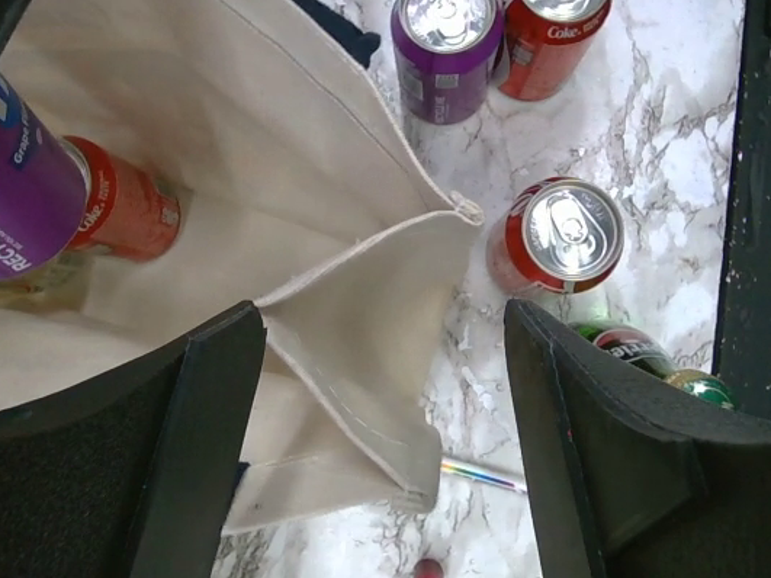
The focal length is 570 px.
**Question:** Check the distance from my fingertips to the red cola can @ x=558, y=241.
**Answer:** 17.3cm

**Question:** The canvas bag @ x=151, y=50, left or right of the fingertips, and how much?
**Answer:** Left: 11.8cm

**Question:** I need to center on the purple can @ x=13, y=199. Shift left or right?
**Answer:** Left

**Question:** Estimate the distance from the camera to the canvas bag.
**Answer:** 27.6cm

**Question:** Would the hand remain short of the purple can @ x=13, y=199 following a 3.1cm forward move along its axis? Return a boolean.
**Answer:** True

